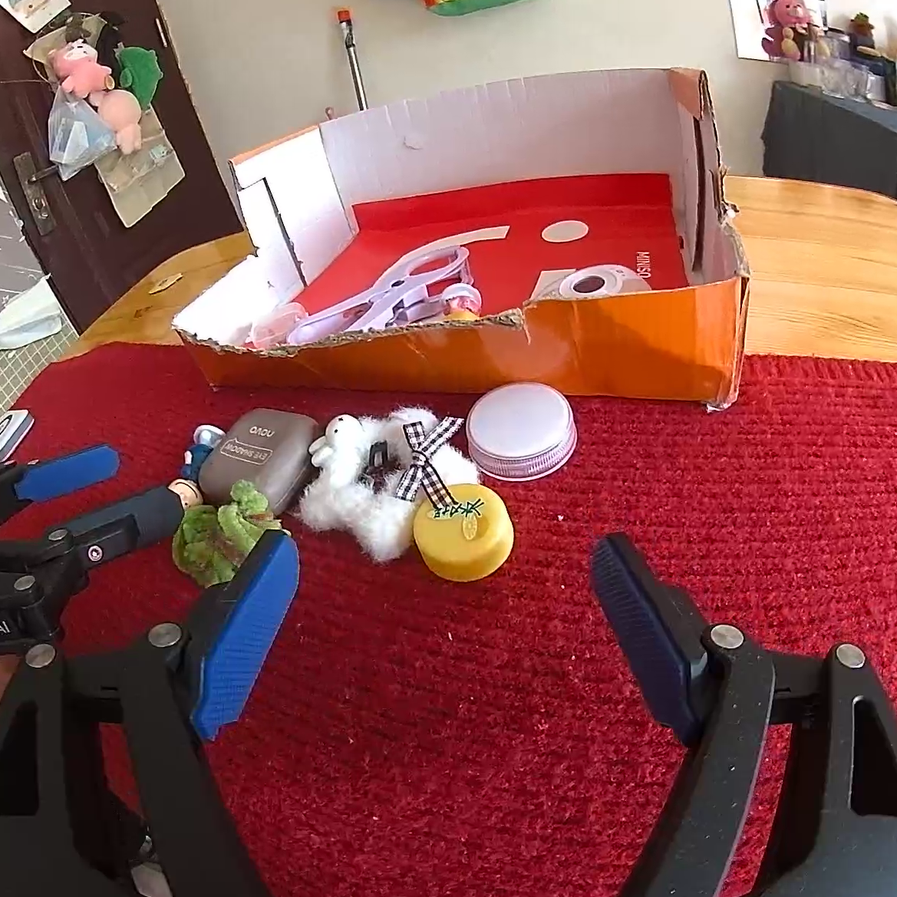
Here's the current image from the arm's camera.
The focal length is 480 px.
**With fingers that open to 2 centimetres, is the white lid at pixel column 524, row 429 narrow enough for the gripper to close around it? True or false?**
false

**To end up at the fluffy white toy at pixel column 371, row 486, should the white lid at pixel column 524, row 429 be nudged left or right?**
left

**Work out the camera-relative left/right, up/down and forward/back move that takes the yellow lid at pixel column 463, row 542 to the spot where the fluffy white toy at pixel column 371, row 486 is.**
3.0 centimetres left, then 1.3 centimetres up, then 2.4 centimetres forward

